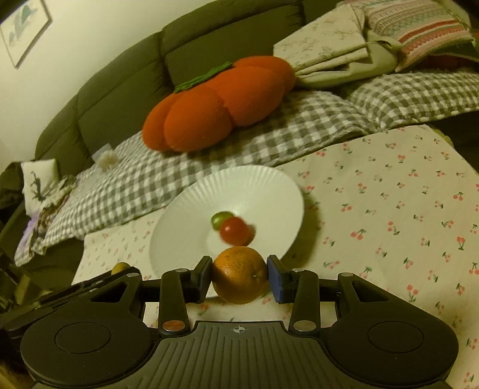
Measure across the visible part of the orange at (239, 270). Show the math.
Physical span ≈ 3.4 cm
Opposite edges: (239, 246), (239, 304)
Apparent span = 304 − 246 = 58 px
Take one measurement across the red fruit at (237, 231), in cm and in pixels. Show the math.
Physical span ≈ 3.8 cm
Opposite edges: (219, 231), (250, 231)
Apparent span = 250 − 219 = 31 px
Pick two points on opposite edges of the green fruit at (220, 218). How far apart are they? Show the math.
Physical span ≈ 2.9 cm
Opposite edges: (212, 226), (228, 211)
Apparent span = √((228 − 212)² + (226 − 211)²) = 22 px
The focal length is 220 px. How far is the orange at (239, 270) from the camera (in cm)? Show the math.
Depth = focal length × physical span ÷ apparent span = 220 × 3.4 ÷ 58 = 12.9 cm
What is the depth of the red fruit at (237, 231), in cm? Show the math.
Depth = focal length × physical span ÷ apparent span = 220 × 3.8 ÷ 31 = 27.0 cm
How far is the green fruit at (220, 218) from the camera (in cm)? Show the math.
Depth = focal length × physical span ÷ apparent span = 220 × 2.9 ÷ 22 = 29.0 cm
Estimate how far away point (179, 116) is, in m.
0.363
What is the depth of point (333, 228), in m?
0.248
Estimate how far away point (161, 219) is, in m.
0.326
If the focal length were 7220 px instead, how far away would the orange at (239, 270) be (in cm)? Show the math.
Depth = focal length × physical span ÷ apparent span = 7220 × 3.4 ÷ 58 = 423.2 cm
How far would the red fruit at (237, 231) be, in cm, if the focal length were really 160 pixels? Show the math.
Depth = focal length × physical span ÷ apparent span = 160 × 3.8 ÷ 31 = 19.6 cm
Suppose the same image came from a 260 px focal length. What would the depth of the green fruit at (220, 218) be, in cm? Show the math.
Depth = focal length × physical span ÷ apparent span = 260 × 2.9 ÷ 22 = 34.3 cm
